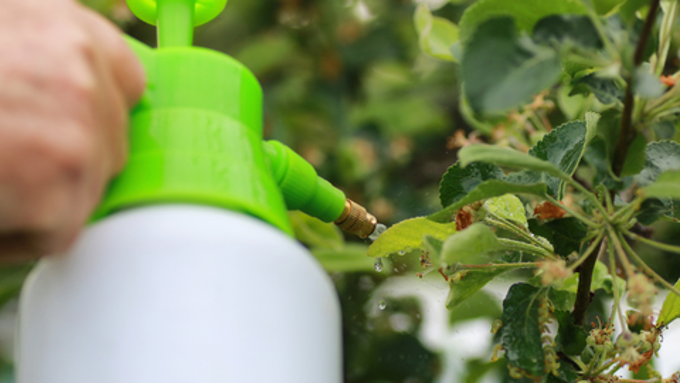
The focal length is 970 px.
1. Estimate the physical length of the stem located at [616, 290] from the picture. (Unit: centimeters) Roughly is fine. Just the number.
3
2. Depth reading at the stem located at [616, 290]? (Unit: centimeters) Roughly is fine. Just the number.
40
3. Report the point-to-point distance between the green leaf located at [488, 193] and the twig located at [585, 284]. (Unit: centimeters) Roughly is fine. Just the number.
7
